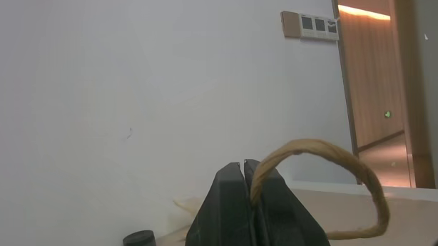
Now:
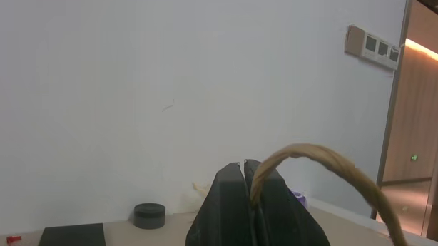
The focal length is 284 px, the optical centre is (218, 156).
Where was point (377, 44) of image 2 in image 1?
[313, 22]
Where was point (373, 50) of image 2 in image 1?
[311, 28]
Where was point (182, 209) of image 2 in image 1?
[171, 229]
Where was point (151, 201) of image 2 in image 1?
[138, 229]
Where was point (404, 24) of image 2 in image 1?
out of view
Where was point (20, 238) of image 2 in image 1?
out of view
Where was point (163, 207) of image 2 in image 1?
[151, 231]
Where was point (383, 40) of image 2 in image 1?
[317, 16]
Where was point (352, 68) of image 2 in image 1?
[297, 50]
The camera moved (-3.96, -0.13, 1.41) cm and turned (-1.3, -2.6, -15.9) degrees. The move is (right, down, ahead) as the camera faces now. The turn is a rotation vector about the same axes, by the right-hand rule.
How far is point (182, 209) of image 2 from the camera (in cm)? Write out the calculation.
In image 1: (171, 229)
Lens distortion: small
Corrected for the turn = (171, 229) rotated by (1.3, 2.6, 15.9) degrees = (167, 208)
Disparity in x = 167 − 182 = -15 px
Pixels from centre = 167 − 218 = -51 px
Depth = (focal length × move right − pixels from centre × move ahead) / disparity = (284 × (-3.96) − (-51) × 1.41) / (-15) = (-1124.64 − (-71.91)) / (-15) = -1052.73 / (-15) = 70.2 cm
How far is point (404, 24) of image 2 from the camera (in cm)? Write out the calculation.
In image 1: out of view, so can't triangulate
Estimated depth ≈ 107.8 cm
